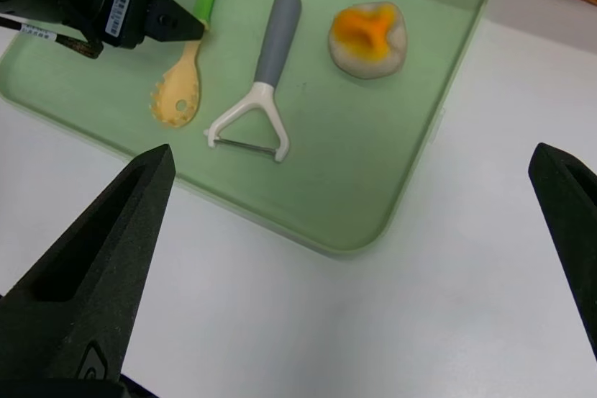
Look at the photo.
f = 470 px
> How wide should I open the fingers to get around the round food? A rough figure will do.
58 mm.
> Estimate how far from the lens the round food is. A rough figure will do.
336 mm.
